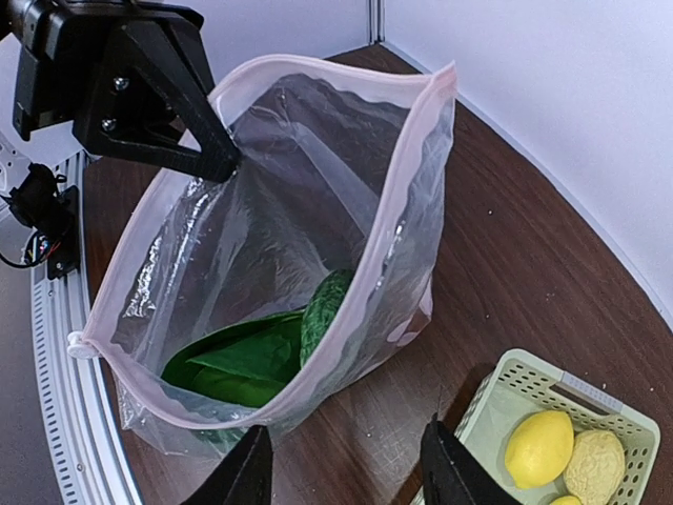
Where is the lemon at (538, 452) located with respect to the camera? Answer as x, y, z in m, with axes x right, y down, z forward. (0.183, 0.188, 0.259)
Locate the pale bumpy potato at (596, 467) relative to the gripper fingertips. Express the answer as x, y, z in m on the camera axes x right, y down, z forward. (0.239, 0.151, 0.140)
